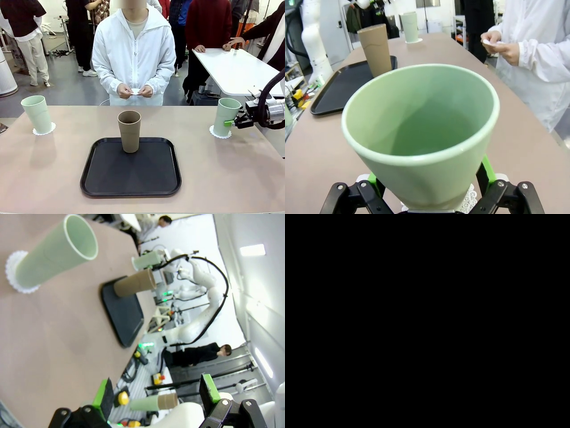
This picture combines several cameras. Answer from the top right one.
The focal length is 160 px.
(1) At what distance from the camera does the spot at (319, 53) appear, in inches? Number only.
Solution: 28.1
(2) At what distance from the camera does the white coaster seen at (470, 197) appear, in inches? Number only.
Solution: 7.2
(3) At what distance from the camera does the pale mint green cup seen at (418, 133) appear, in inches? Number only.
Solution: 5.5
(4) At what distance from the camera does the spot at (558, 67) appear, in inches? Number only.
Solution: 14.1
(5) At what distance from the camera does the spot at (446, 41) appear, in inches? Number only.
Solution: 29.6
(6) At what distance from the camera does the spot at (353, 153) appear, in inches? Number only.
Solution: 10.3
